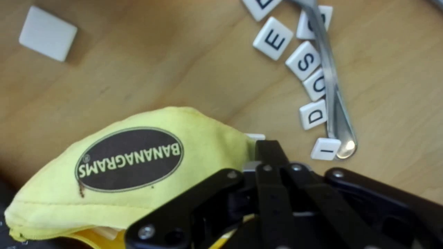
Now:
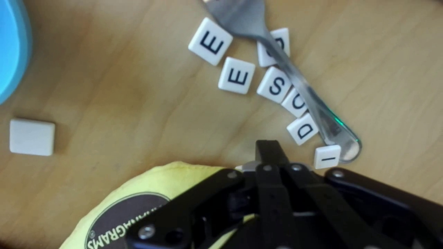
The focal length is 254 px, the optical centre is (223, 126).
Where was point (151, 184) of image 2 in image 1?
[163, 121]
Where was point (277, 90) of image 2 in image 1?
[304, 66]
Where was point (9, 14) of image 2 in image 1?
out of view
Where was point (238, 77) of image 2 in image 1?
[275, 40]
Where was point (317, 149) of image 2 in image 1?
[319, 139]
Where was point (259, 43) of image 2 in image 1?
[303, 13]
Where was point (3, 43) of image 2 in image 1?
out of view
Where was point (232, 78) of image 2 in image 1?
[269, 39]
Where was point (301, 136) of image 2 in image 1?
[310, 121]
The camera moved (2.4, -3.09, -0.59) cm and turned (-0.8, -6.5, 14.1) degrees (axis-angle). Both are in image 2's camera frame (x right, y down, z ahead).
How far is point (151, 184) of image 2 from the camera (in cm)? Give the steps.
Match in image 1: (163, 121)
Lens distortion: small
Without the rotation = (163, 121) rotated by (0.8, 6.5, -14.1) degrees = (193, 129)
Disparity in y = 129 − 184 = -55 px
Pixels from centre = 129 − 126 = 3 px
Depth = (focal length × move down − pixels from centre × move ahead) ÷ disparity = (254 × (-3.09) − 3 × (-0.59)) ÷ (-55) = (-784.86 − (-1.77)) ÷ (-55) = -783.09 ÷ (-55) = 14.2 cm
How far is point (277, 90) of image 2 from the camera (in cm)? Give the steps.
Match in image 1: (304, 66)
Lens distortion: small
Without the rotation = (304, 66) rotated by (0.8, 6.5, -14.1) degrees = (319, 37)
Disparity in y = 37 − 90 = -53 px
Pixels from centre = 37 − 126 = -89 px
Depth = (focal length × move down − pixels from centre × move ahead) ÷ disparity = (254 × (-3.09) − (-89) × (-0.59)) ÷ (-53) = (-784.86 − 52.51) ÷ (-53) = -837.37 ÷ (-53) = 15.8 cm
